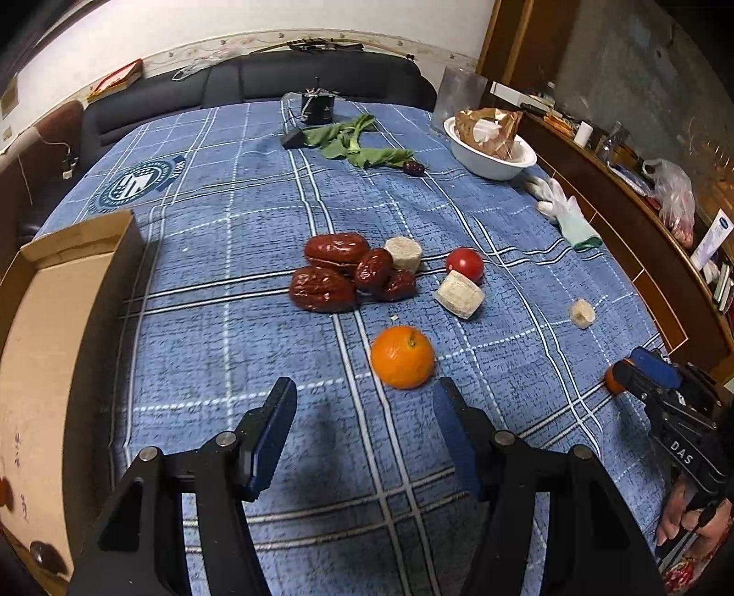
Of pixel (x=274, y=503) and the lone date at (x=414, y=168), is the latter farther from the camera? Yes
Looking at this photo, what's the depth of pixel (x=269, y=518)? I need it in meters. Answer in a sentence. The camera sees pixel (x=269, y=518) at a depth of 0.104 meters.
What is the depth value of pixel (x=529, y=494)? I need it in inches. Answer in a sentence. In this image, the depth of pixel (x=529, y=494) is roughly 1.9 inches.
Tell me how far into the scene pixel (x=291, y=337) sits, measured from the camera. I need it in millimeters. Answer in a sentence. Relative to the camera, pixel (x=291, y=337) sits at a depth of 168 millimeters.
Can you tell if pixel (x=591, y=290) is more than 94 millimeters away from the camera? Yes
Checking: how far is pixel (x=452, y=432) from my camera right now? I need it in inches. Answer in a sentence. Measured from the camera, pixel (x=452, y=432) is 3.4 inches away.
